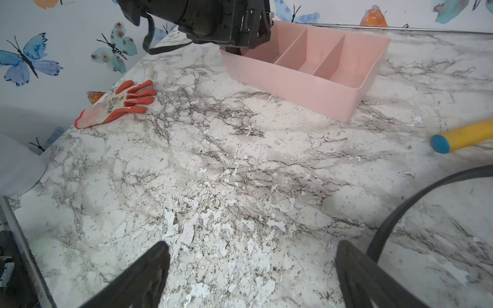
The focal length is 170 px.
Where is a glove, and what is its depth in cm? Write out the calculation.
Position in the image: (110, 109)
Endpoints: (83, 110), (155, 91)
Size in pixels = √((155 - 83)² + (110 - 91)²) = 74 px
True size ≈ 21.3 cm
Depth = focal length × true size / size in pixels = 170 × 21.3 / 74 = 48.9 cm
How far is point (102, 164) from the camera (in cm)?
38.7
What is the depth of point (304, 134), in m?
0.300
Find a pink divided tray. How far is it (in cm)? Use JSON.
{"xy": [309, 66], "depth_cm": 37.4}
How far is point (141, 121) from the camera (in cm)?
42.8
